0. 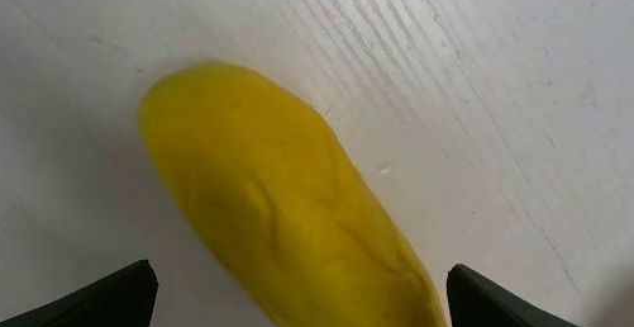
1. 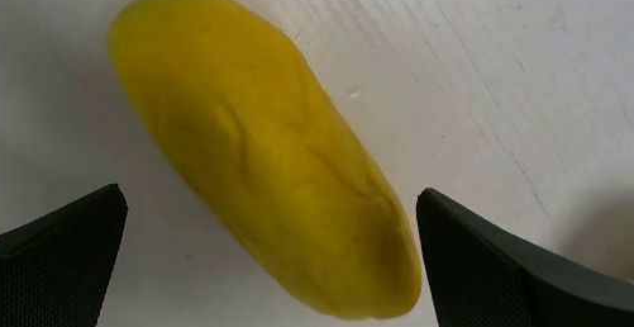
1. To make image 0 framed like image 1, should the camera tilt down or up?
Down
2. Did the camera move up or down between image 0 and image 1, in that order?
Down
